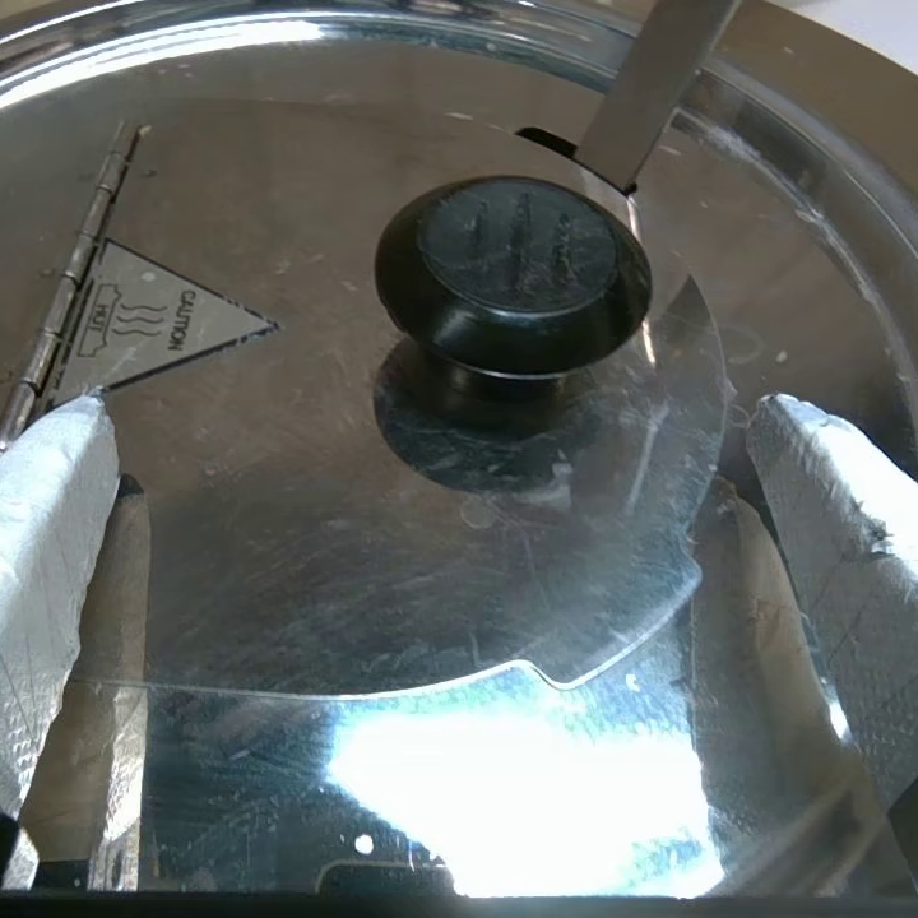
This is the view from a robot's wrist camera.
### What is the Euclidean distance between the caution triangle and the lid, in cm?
~6.0cm.

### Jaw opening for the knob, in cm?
~4.4cm.

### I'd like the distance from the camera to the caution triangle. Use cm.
~15.3cm.

